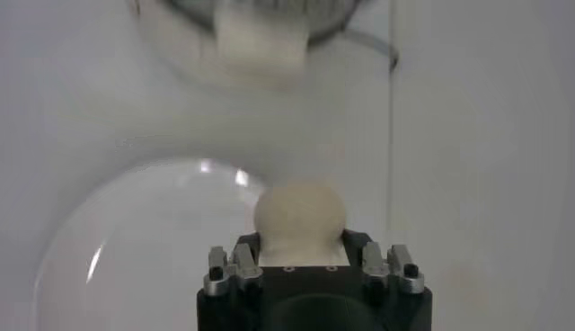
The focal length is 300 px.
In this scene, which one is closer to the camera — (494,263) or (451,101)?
(494,263)

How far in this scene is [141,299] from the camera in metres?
0.369

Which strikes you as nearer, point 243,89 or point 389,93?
point 243,89

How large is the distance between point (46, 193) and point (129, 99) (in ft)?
0.482

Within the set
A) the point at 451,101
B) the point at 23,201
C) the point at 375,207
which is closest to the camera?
the point at 23,201

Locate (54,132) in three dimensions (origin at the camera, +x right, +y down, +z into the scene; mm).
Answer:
(-280, -45, 347)

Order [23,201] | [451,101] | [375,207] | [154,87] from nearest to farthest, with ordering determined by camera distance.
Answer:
[23,201], [154,87], [451,101], [375,207]

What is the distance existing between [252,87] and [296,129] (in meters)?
0.095

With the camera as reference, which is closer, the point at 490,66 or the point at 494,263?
the point at 494,263

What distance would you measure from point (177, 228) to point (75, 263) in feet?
0.382

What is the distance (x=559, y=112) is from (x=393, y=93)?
26.4 cm

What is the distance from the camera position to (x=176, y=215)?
390mm

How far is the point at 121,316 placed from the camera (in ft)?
1.176

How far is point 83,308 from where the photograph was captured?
1.128 feet

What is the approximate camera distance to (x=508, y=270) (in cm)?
33.9

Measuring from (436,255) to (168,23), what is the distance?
464 millimetres

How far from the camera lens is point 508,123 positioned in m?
0.369

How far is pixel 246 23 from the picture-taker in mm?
243

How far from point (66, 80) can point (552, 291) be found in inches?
23.31

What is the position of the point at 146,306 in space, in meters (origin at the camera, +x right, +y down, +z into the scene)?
(-0.181, 0.170, 0.370)

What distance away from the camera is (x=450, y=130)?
439 millimetres

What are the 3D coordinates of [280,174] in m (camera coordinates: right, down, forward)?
(-0.014, 0.005, 0.457)

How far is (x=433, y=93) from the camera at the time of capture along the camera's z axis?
0.478m
